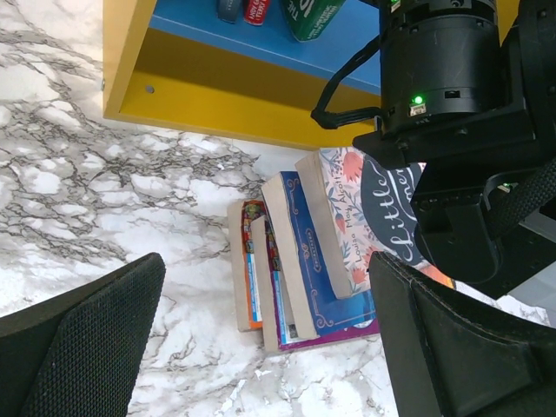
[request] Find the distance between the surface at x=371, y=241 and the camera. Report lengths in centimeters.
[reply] Roughly 33.8 cm.
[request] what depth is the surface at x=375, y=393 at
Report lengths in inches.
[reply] It's 17.0 in away.
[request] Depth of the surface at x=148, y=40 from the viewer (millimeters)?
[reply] Around 419 mm.
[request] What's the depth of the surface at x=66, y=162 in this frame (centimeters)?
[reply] Roughly 34.3 cm from the viewpoint.
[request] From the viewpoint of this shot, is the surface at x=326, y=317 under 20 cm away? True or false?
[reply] False.
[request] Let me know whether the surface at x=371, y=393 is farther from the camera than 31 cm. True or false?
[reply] True.
